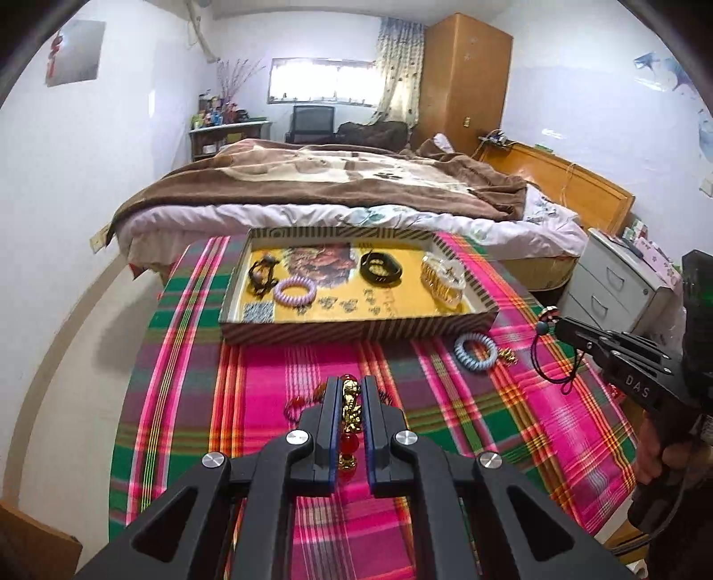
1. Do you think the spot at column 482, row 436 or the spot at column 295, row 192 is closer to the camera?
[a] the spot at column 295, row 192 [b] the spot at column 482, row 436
b
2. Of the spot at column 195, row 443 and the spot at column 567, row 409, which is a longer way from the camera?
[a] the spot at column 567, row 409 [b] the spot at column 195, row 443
a
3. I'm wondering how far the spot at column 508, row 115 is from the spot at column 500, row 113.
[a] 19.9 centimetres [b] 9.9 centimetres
b
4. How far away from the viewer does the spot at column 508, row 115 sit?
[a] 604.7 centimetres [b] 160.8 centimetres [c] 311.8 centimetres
b
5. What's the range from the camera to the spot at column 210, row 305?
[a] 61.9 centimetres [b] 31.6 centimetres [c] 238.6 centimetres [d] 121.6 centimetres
b
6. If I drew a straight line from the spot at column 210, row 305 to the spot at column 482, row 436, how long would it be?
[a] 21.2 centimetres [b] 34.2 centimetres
b
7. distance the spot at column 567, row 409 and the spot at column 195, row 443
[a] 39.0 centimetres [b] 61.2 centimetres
a
